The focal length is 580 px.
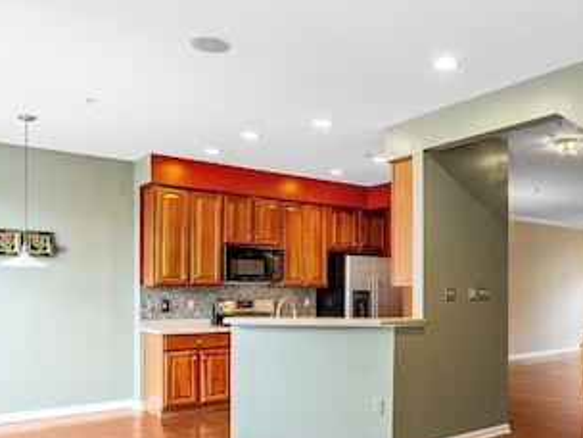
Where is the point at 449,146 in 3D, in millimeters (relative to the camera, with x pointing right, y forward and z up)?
(1269, 4586, 571)

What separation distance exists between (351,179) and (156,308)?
9.19ft

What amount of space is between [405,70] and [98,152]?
3999 millimetres

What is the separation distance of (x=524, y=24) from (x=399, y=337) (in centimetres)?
236

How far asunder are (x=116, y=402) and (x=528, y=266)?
7.71 metres

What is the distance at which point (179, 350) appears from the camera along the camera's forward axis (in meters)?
6.29

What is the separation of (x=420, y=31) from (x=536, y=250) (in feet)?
29.1

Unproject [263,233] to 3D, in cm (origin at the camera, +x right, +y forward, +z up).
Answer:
(-28, 715, -19)

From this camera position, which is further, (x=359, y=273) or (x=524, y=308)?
(x=524, y=308)

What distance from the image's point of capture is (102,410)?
6638 mm

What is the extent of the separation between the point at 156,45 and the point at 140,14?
393 mm

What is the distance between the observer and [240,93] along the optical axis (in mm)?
4463

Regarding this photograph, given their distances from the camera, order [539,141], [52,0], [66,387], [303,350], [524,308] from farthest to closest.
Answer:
[524,308] → [66,387] → [539,141] → [303,350] → [52,0]

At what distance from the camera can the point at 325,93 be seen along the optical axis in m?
4.35

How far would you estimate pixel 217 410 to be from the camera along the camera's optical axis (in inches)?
255

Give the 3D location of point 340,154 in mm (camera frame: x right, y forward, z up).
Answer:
(542, 6206, 653)

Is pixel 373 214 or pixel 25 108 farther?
pixel 373 214

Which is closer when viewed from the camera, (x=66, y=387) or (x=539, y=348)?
(x=66, y=387)

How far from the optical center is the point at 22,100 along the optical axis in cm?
500

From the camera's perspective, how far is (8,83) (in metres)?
4.61

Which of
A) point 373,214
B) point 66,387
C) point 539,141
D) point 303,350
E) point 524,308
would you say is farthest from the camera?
point 524,308

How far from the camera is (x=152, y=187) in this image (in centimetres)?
664

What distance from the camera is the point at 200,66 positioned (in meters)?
4.02
